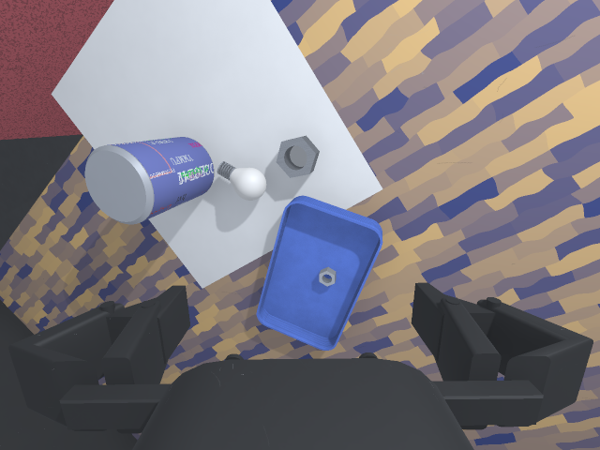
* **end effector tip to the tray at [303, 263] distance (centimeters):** 22.9
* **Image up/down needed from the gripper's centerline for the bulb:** up
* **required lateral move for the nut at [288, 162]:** left
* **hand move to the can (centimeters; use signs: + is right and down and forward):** [-13.3, -4.6, +13.4]
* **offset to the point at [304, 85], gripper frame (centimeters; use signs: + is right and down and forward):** [+0.5, -13.1, +19.7]
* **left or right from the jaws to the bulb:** left
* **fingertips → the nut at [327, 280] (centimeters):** 22.8
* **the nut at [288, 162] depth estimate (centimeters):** 30.4
